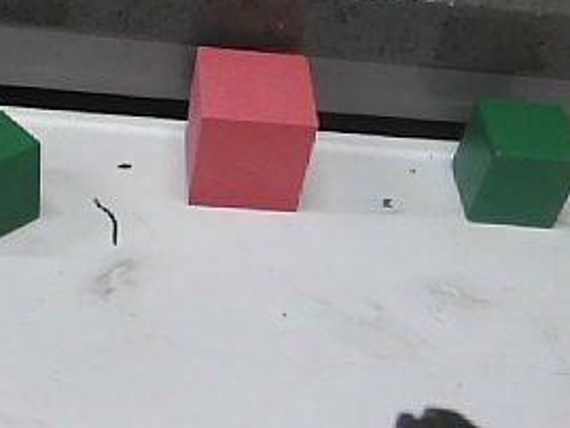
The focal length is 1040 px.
[INFO] far object the spot at 98,352 vs the spot at 301,176: The spot at 301,176
[INFO] closest between the spot at 151,361 and the spot at 422,242: The spot at 151,361
[INFO] distance from the spot at 56,261 to the spot at 66,179: 6.2 cm
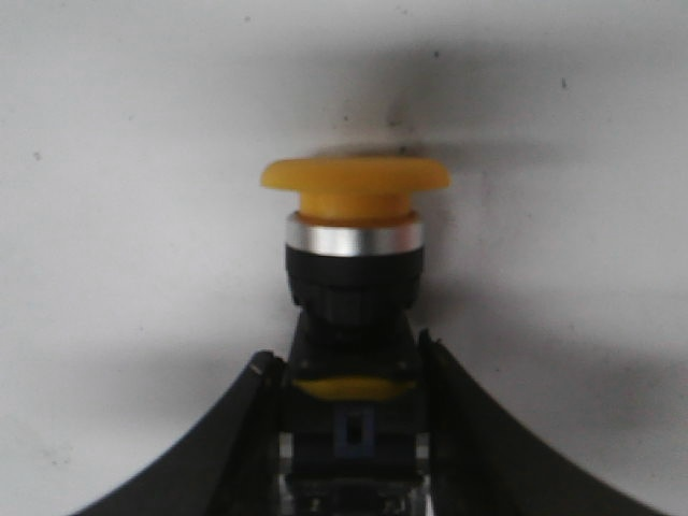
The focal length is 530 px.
[INFO] far object the spot at 294,296 vs the spot at 39,206: The spot at 39,206
[INFO] closest between the spot at 467,430 and the spot at 478,342: The spot at 467,430
[INFO] distance from the spot at 545,85 to the spot at 578,500: 9.4 cm
